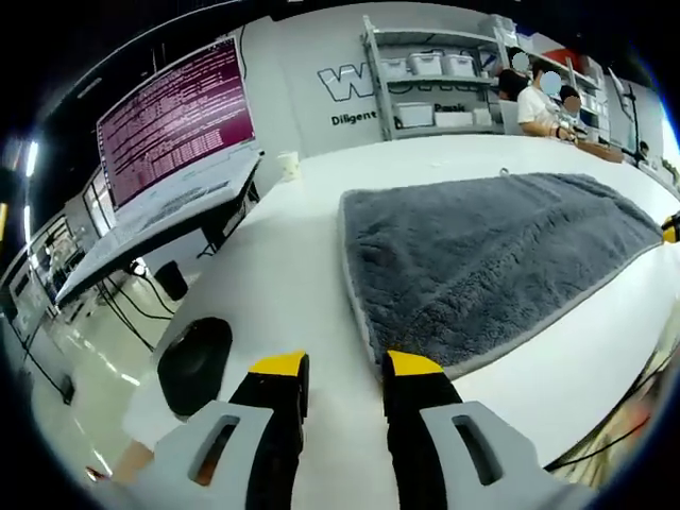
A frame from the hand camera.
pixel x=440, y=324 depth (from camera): 14cm
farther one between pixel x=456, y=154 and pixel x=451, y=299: pixel x=456, y=154
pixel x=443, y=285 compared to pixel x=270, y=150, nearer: pixel x=443, y=285
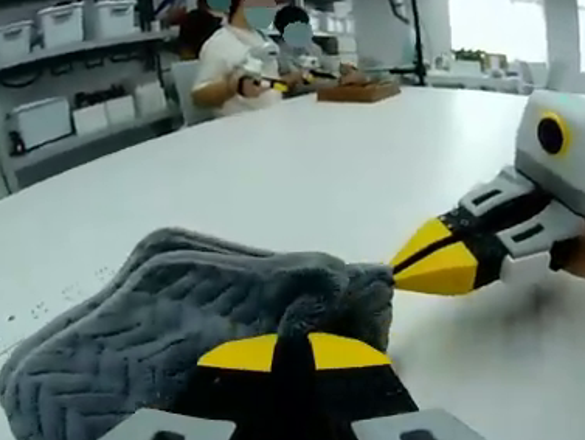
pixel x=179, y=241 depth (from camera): 20cm
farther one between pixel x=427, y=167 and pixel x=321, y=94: pixel x=321, y=94
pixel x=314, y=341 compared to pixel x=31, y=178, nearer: pixel x=314, y=341
